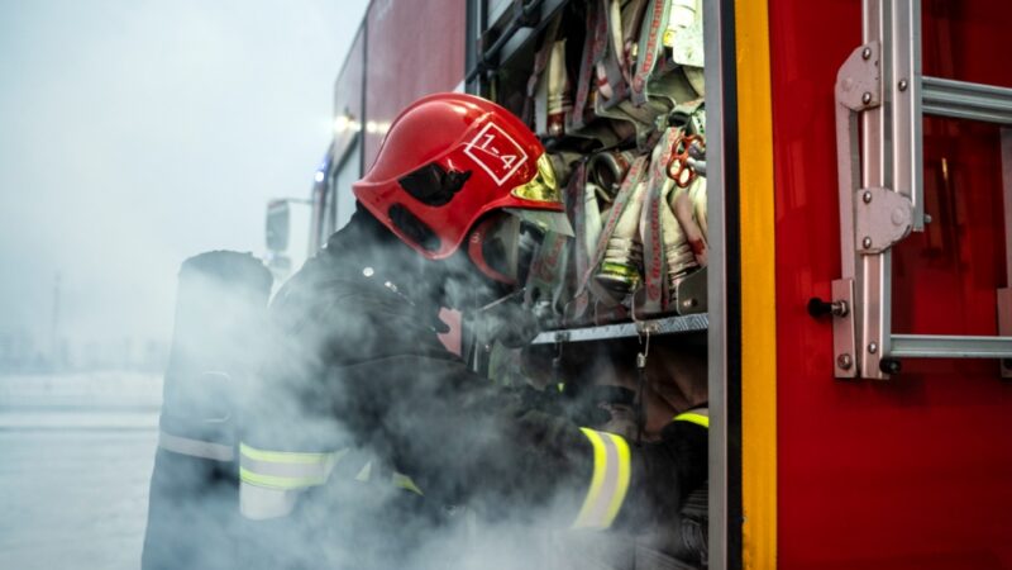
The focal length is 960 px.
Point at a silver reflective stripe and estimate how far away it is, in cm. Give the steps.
Pixel: (605, 480)
Edge pixels: (597, 528), (612, 433)
Span in pixels = √((612 − 597)² + (528 − 433)²) = 96 px
Actual span ≈ 12.6 cm
Depth = focal length × actual span / span in pixels = 960 × 12.6 / 96 = 126.0 cm
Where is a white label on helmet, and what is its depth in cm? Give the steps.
Pixel: (496, 152)
Edge pixels: (475, 136), (516, 170)
Span in pixels = √((516 − 475)² + (170 − 136)²) = 53 px
Actual span ≈ 8.5 cm
Depth = focal length × actual span / span in pixels = 960 × 8.5 / 53 = 154.0 cm
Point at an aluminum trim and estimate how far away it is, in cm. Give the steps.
Pixel: (626, 329)
Edge pixels: (531, 341), (709, 321)
Span in pixels = √((709 − 531)² + (341 − 321)²) = 179 px
Actual span ≈ 28.6 cm
Depth = focal length × actual span / span in pixels = 960 × 28.6 / 179 = 153.4 cm
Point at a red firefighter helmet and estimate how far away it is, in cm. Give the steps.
Pixel: (457, 174)
Edge pixels: (353, 186), (550, 166)
Span in pixels = √((550 − 353)² + (186 − 166)²) = 198 px
Actual span ≈ 31.2 cm
Depth = focal length × actual span / span in pixels = 960 × 31.2 / 198 = 151.3 cm
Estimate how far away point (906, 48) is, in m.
1.078
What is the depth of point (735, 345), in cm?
110.8
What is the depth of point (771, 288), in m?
1.099
